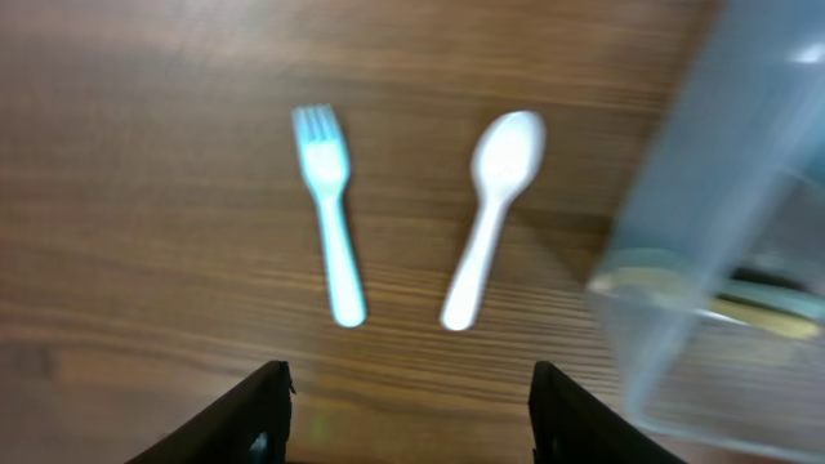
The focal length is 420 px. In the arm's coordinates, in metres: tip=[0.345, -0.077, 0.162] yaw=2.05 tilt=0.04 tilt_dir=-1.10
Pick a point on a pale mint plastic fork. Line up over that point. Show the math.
Pale mint plastic fork: at (322, 147)
Spot straight below the gripper: (425, 162)
Error right in the image ≈ -0.059 m
Error up in the image ≈ 0.009 m
Image right, in the arm's axes = (cos(yaw), sin(yaw)) = (cos(2.05), sin(2.05)) = (-0.461, 0.887)
Image up, in the arm's axes = (-sin(yaw), cos(yaw)) = (-0.887, -0.461)
Move = error right · image right + error up · image up = -0.059 · (-0.461, 0.887) + 0.009 · (-0.887, -0.461) = (0.019, -0.056) m
New position = tip + move = (0.345, -0.077) + (0.019, -0.056) = (0.364, -0.133) m
Length of the move = √(0.019² + (-0.056)²) = 0.059 m
Lined up before the move (within 0.02 m)? 0.059 ≥ 0.02, so no
